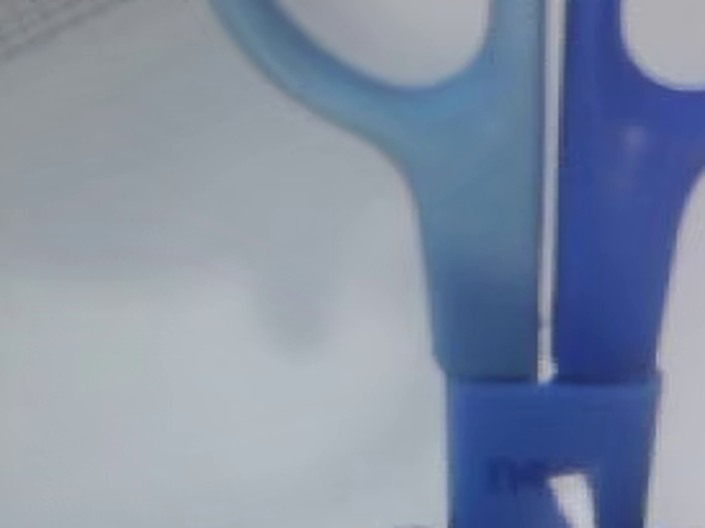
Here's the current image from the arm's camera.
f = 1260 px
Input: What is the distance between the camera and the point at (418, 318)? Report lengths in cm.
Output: Close to 27.0cm.
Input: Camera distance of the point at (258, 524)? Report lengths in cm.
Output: 27.9cm.
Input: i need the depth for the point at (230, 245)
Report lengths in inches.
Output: The point at (230, 245) sits about 10.8in away.
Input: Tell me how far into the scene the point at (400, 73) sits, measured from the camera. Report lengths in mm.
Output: Estimated at 265mm.
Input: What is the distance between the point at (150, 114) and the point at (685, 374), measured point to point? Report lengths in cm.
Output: 12.5cm or so.
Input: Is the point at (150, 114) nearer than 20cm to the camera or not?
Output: No
